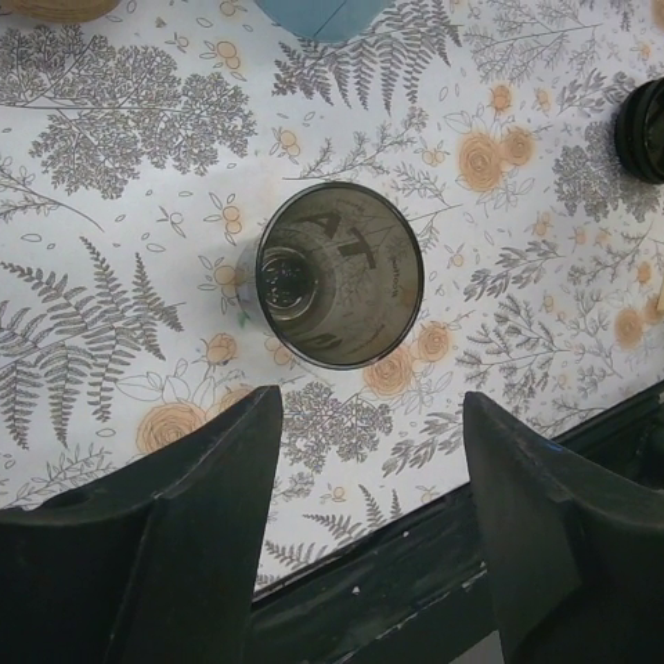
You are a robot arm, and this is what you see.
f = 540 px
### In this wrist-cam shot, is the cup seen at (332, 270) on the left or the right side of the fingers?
left

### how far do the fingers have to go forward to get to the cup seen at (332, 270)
16.7 cm

